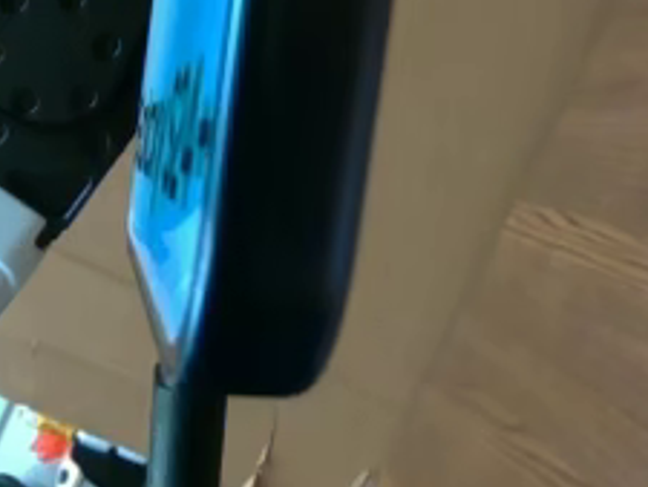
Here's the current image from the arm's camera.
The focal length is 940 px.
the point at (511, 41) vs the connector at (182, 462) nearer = The connector at (182, 462)
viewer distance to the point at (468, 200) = 90.7 cm
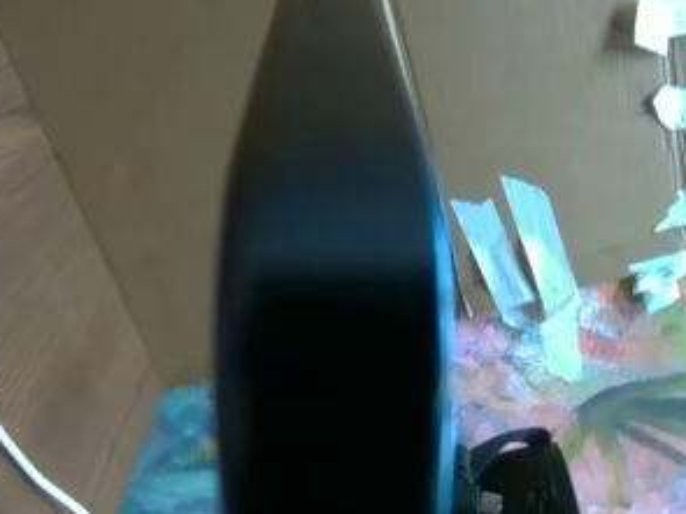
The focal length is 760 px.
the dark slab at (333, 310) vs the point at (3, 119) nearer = The dark slab at (333, 310)
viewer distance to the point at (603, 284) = 102.7 cm
